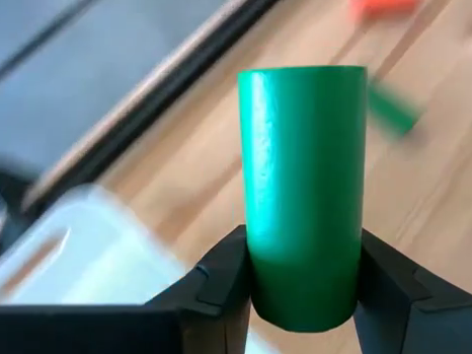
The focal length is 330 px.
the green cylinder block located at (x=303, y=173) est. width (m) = 0.029
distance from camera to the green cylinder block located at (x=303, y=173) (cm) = 7.3
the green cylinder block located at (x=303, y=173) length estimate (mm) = 62
